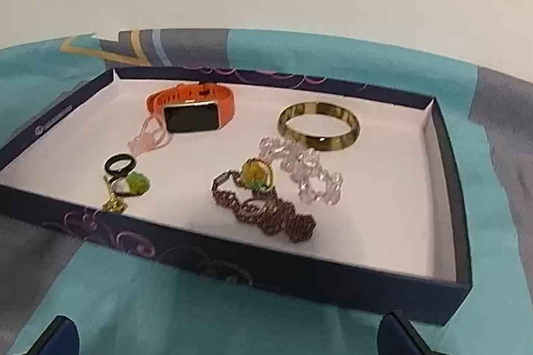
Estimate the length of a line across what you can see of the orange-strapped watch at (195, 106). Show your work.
Actual size ≈ 6.8 cm
Edges: (148, 109), (234, 105)
Size in pixels = √((234 - 148)² + (109 - 105)²) = 86 px
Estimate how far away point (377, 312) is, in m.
0.151
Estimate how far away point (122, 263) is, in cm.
18.9
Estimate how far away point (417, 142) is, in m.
0.251
